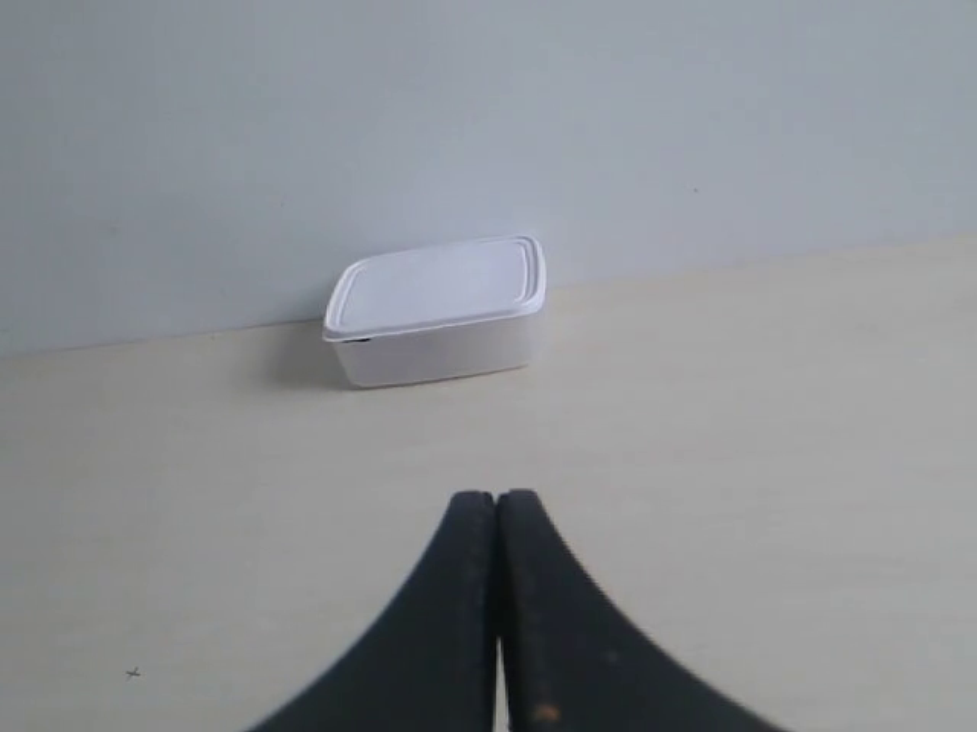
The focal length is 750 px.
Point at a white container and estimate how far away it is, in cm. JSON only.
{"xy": [446, 311], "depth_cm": 61.6}
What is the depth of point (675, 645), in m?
0.408
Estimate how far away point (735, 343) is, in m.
0.619
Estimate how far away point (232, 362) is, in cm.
72.8
